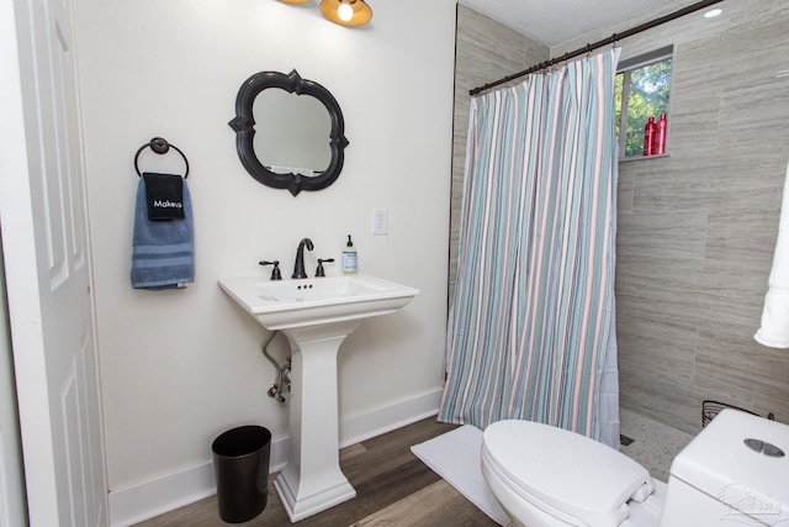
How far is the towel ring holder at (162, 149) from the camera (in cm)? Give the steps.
Endpoints: (133, 162), (189, 162)
Real size ≈ 21.0 cm
Apparent size = 189 - 133 = 56 px
Focal length ≈ 380 px
Distance = focal length · real size / apparent size = 380 · 21.0 / 56 = 142.5 cm
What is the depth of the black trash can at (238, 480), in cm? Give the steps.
Endpoints: (241, 425), (241, 523)
Real size ≈ 38.0 cm
Apparent size = 523 - 425 = 98 px
Distance = focal length · real size / apparent size = 380 · 38.0 / 98 = 147.3 cm
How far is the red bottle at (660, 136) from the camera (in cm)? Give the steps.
Endpoints: (661, 113), (658, 155)
Real size ≈ 23.5 cm
Apparent size = √((661 - 658)² + (155 - 113)²) = 42 px
Distance = focal length · real size / apparent size = 380 · 23.5 / 42 = 212.6 cm
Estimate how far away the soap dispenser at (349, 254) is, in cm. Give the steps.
Endpoints: (349, 234), (349, 273)
Real size ≈ 19.5 cm
Apparent size = 273 - 234 = 39 px
Distance = focal length · real size / apparent size = 380 · 19.5 / 39 = 190.0 cm
